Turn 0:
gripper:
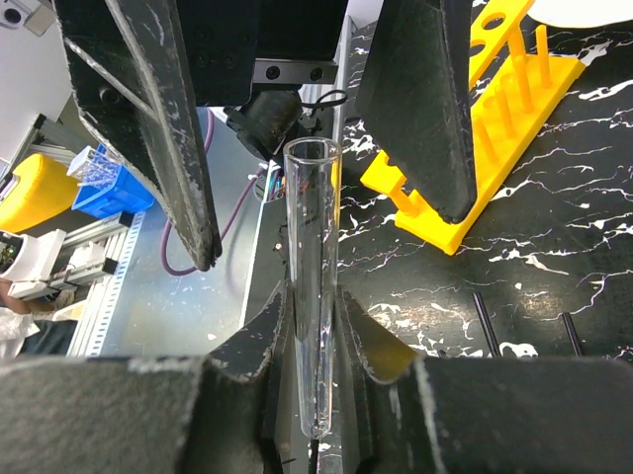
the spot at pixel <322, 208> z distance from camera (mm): 101
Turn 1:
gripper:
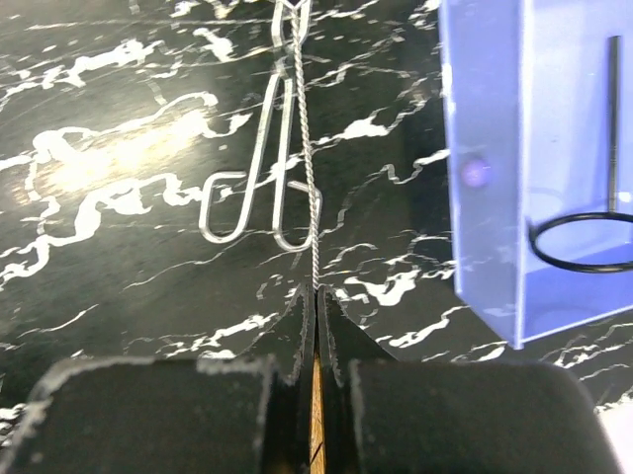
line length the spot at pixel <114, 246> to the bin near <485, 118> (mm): 241
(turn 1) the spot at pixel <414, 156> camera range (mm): 269
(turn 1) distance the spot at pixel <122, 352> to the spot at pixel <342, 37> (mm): 259
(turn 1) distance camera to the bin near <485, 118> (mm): 224
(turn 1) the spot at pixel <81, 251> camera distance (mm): 244
